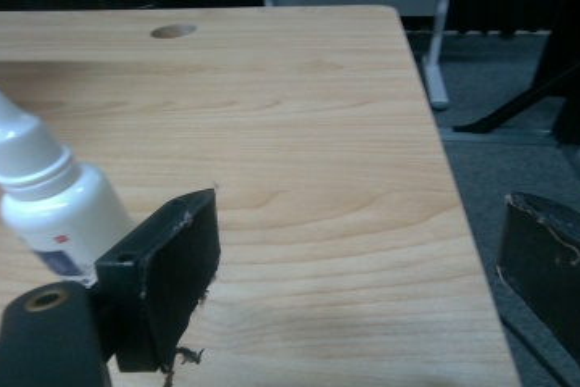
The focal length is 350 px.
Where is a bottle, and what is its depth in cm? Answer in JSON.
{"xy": [50, 200], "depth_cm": 10.7}
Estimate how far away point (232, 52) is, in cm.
33.4
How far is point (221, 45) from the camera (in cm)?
34.7
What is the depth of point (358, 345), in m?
0.12
